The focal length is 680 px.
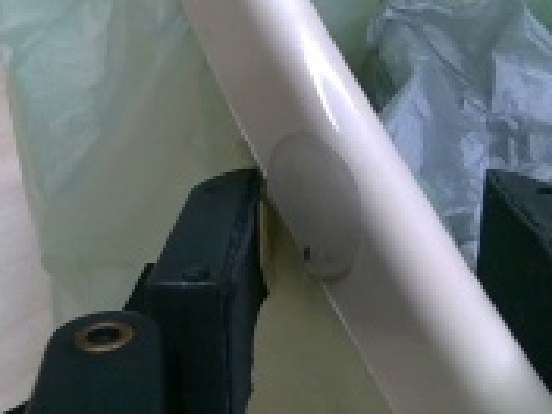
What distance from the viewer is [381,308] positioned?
0.07 metres

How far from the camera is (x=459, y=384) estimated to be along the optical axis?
0.07 m

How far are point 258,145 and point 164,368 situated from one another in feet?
0.10

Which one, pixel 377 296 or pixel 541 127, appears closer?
pixel 377 296

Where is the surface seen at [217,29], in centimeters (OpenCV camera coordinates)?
(-0.7, -2.3, 8.7)

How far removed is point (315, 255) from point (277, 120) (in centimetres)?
1.7

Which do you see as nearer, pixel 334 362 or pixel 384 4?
pixel 334 362

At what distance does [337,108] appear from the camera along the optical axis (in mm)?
76

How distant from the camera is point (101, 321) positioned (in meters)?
0.07

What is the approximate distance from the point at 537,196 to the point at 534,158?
0.08 metres

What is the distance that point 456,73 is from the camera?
166 millimetres

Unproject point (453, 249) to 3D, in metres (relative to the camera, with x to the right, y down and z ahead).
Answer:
(0.019, 0.005, 0.072)

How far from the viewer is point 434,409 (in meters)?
0.07

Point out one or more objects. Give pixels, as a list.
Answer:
- green bag (105, 83)

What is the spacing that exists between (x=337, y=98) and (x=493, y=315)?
2.9 cm

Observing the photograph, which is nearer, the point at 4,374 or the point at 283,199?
the point at 283,199

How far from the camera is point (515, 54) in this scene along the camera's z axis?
0.17m

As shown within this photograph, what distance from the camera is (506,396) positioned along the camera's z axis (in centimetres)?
6.6
